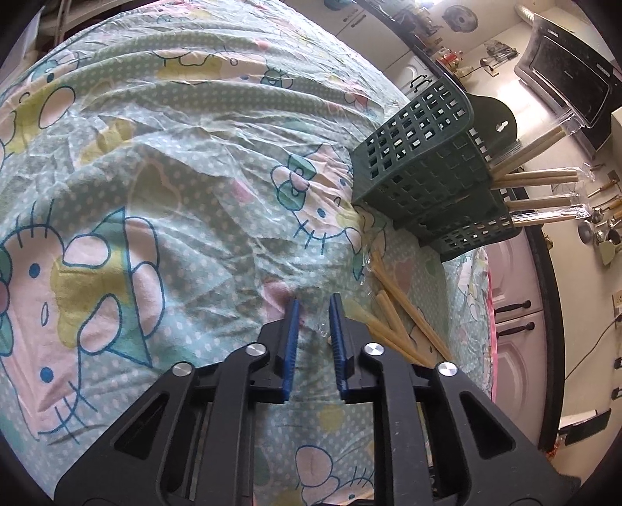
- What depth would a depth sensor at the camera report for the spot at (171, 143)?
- Estimated at 10.7 centimeters.
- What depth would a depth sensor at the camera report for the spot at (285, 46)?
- Estimated at 23.1 centimeters.
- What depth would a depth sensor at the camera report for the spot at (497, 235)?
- Estimated at 21.1 centimeters.
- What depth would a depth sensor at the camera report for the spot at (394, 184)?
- Estimated at 17.4 centimeters.
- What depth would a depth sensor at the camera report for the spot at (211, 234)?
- Estimated at 10.9 centimeters.
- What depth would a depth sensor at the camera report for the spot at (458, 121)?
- Estimated at 11.8 centimeters.
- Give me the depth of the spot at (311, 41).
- I'd estimate 29.1 centimeters.
